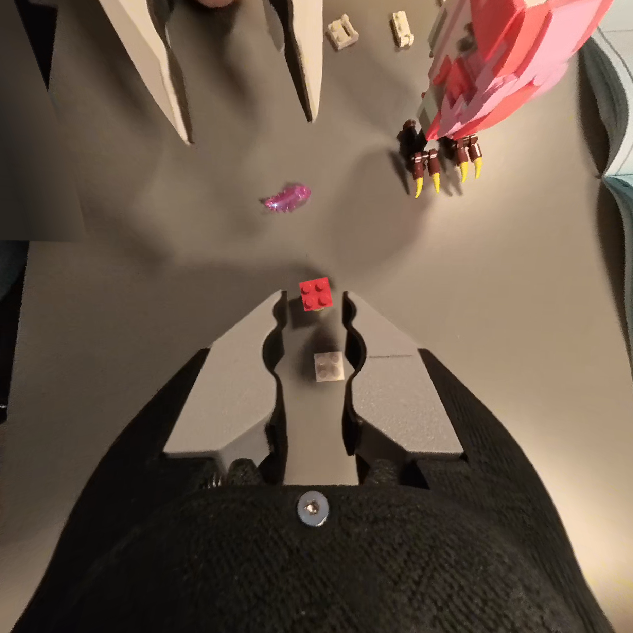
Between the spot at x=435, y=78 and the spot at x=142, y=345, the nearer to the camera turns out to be the spot at x=435, y=78.
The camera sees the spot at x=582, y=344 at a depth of 15.9 cm.
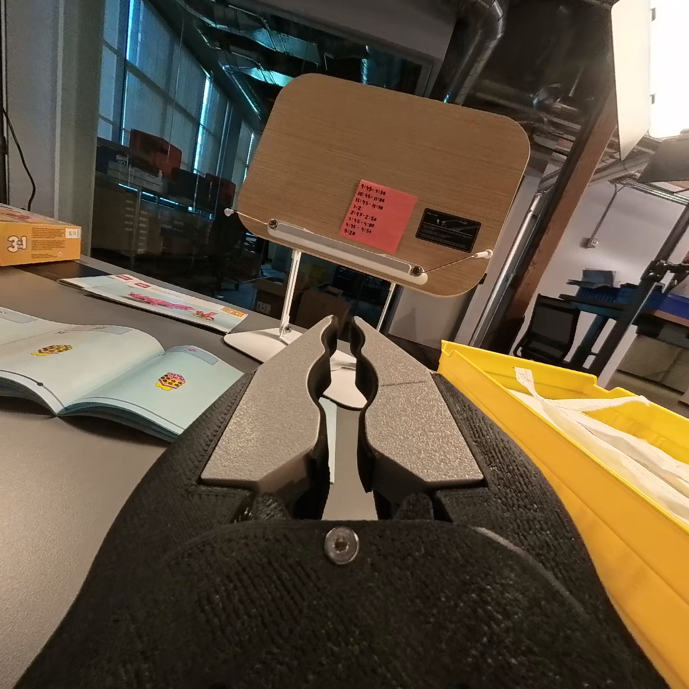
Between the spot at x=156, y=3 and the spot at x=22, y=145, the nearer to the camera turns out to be the spot at x=22, y=145.
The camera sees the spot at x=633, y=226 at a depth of 410.3 cm.
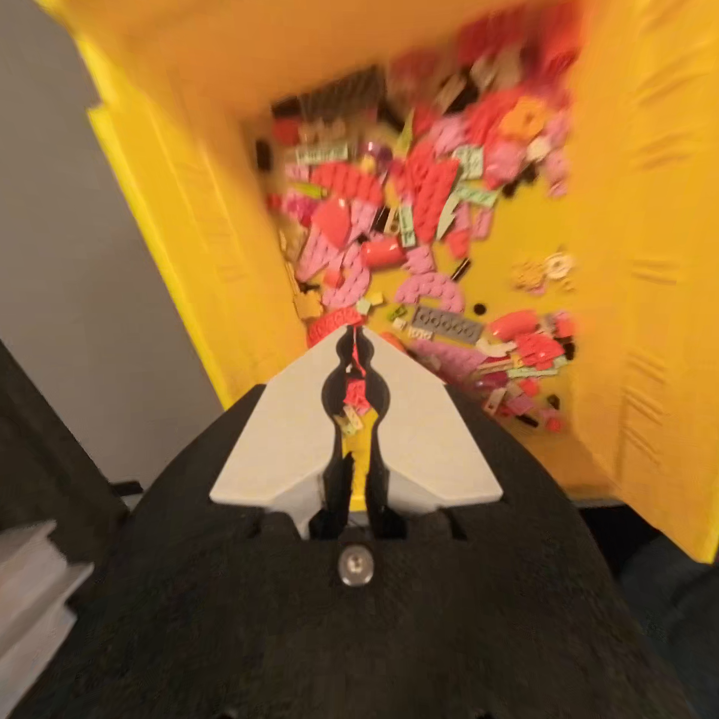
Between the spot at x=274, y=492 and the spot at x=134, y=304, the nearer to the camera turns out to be the spot at x=274, y=492.
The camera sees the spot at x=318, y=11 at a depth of 12.4 cm.
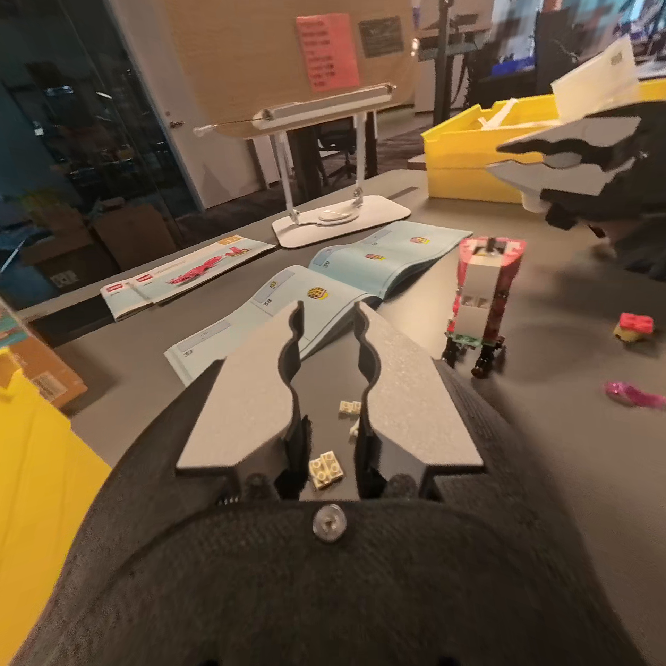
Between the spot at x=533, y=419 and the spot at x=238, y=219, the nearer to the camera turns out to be the spot at x=533, y=419.
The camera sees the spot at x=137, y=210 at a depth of 230.7 cm.
